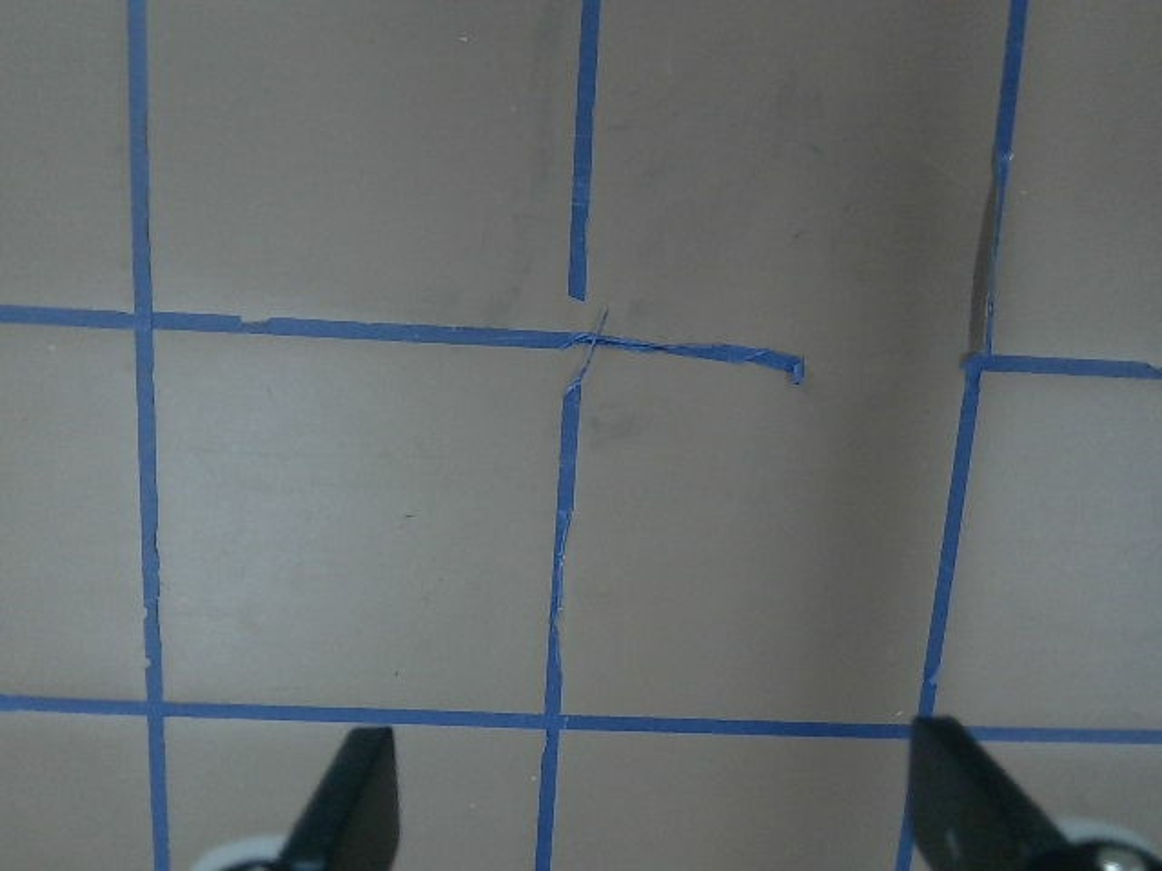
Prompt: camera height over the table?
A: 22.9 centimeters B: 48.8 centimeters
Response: B: 48.8 centimeters

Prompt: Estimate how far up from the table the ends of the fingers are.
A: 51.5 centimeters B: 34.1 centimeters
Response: B: 34.1 centimeters

